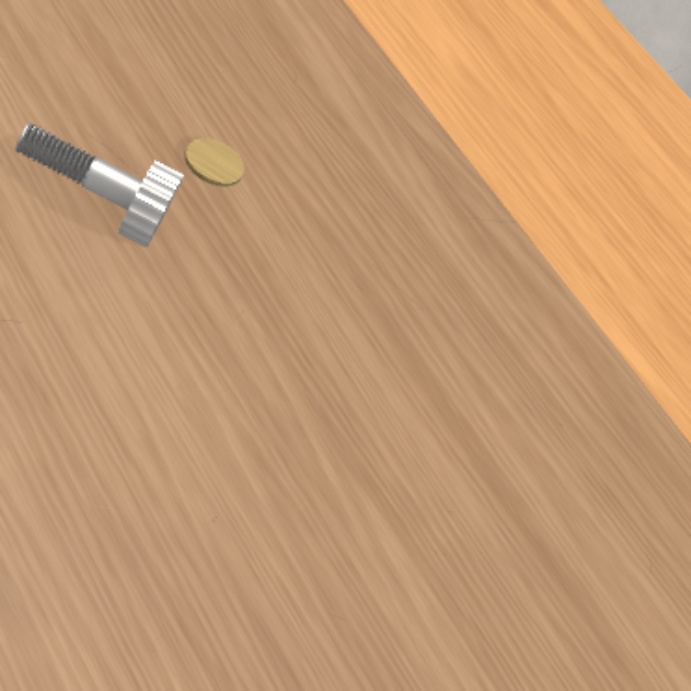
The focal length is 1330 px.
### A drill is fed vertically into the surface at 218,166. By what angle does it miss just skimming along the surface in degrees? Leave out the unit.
90

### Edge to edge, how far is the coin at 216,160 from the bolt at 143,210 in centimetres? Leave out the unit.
2.5

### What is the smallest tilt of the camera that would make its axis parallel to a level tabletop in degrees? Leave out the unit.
42

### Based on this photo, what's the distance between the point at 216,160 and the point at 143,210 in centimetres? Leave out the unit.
5.9

